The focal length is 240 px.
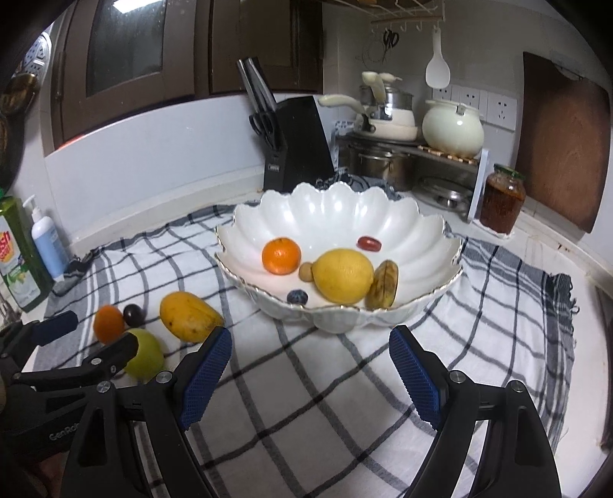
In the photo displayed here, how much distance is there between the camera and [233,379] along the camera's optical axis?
18.2 centimetres

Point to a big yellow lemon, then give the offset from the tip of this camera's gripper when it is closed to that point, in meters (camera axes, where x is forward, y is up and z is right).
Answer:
[343, 276], offset (0.089, 0.024, 0.030)

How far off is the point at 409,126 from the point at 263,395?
0.622 metres

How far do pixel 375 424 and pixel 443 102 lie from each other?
58.8cm

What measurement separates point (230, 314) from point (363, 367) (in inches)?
5.81

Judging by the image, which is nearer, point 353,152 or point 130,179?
point 130,179

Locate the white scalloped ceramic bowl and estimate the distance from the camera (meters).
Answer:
(429, 230), 0.294 meters

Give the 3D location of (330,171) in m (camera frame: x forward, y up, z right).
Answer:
(0.553, 0.226, 0.049)

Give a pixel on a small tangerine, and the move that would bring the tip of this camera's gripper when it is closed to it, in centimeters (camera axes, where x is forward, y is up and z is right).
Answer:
(281, 255), offset (14.1, 4.6, -3.4)

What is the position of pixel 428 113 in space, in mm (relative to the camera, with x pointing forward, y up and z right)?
(426, 357, 282)

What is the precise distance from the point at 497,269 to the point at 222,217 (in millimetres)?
511

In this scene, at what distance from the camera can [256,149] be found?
0.529 m

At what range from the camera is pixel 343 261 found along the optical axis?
0.223 m

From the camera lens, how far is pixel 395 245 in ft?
1.086

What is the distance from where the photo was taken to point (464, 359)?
0.186m

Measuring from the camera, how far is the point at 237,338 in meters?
0.217

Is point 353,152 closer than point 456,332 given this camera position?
No

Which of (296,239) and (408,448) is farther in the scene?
(296,239)

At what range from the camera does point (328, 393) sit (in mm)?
173

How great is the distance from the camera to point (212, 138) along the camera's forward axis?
0.447 meters
